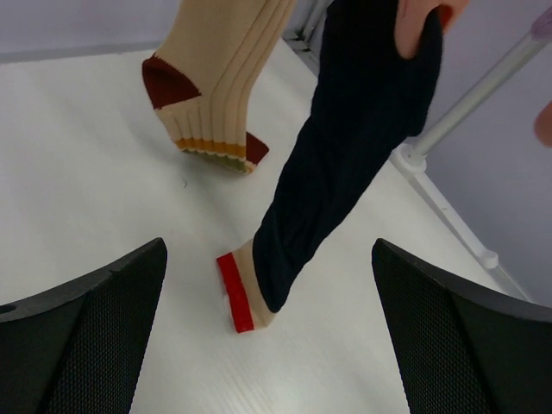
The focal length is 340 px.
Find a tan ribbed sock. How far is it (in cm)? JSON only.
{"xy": [216, 51], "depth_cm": 23.6}
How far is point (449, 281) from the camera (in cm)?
9.7
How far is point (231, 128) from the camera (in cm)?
28.8
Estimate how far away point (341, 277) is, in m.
0.36
